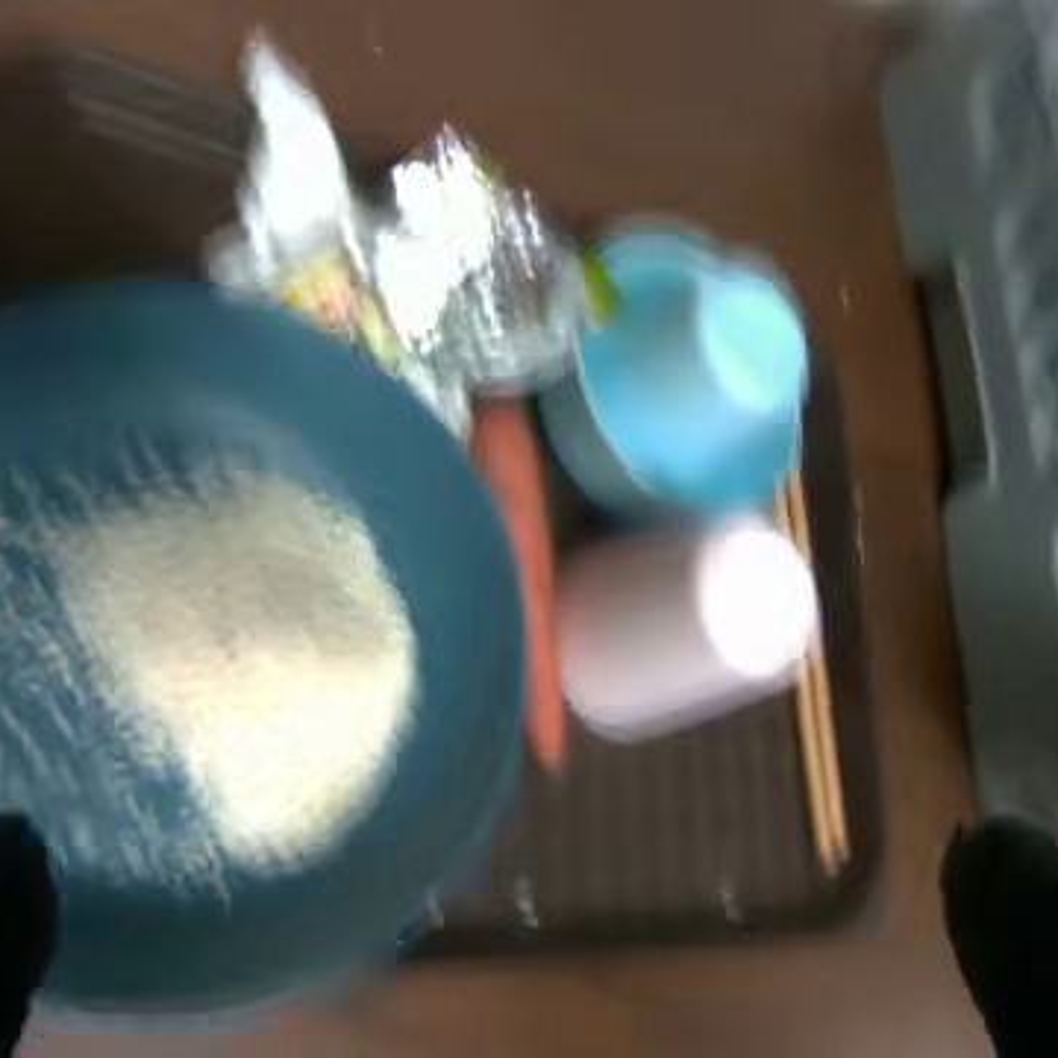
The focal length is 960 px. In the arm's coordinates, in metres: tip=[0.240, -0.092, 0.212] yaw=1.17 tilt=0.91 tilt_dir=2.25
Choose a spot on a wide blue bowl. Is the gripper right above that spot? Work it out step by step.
Wide blue bowl: pixel (180, 368)
Spot straight below the gripper: (101, 843)
Gap right in the picture ≈ 0.004 m
Gap up in the picture ≈ 0.147 m
Picture right, in the arm's axes = (cos(yaw), sin(yaw)) = (cos(1.17), sin(1.17)) = (0.390, 0.921)
Picture up, in the arm's axes = (-sin(yaw), cos(yaw)) = (-0.921, 0.390)
Move = gap right × picture right + gap up × picture up = 0.004 × (0.390, 0.921) + 0.147 × (-0.921, 0.390) = (-0.134, 0.061) m
Goal = tip + move = (0.240, -0.092) + (-0.134, 0.061) = (0.106, -0.031) m
Length of the move = √((-0.134)² + 0.061²) = 0.147 m
Lined up (within 0.02 m)? 0.147 ≥ 0.02, so no
